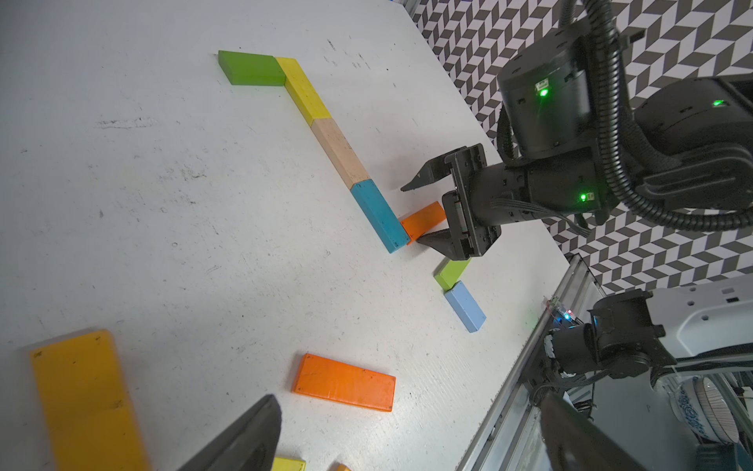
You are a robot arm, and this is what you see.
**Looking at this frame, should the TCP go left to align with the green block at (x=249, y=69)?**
yes

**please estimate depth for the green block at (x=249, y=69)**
The range from the camera to the green block at (x=249, y=69) is 30.0 centimeters.

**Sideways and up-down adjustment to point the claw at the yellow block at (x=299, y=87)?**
Lining up the fingers on the yellow block at (x=299, y=87) means moving them 12.3 centimeters to the left and 11.0 centimeters up.

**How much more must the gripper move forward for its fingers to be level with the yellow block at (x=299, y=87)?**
The fingertips would draw even with the yellow block at (x=299, y=87) after a forward move of 32.2 centimeters.

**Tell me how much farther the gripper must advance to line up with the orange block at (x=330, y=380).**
The along-axis distance from the fingertips to the orange block at (x=330, y=380) works out to 9.0 centimeters.

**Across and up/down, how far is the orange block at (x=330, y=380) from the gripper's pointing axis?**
Aligning the claw with the orange block at (x=330, y=380) in the tool frame takes 5.6 centimeters to the left and 10.4 centimeters down.

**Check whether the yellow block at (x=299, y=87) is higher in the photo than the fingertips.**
Yes.

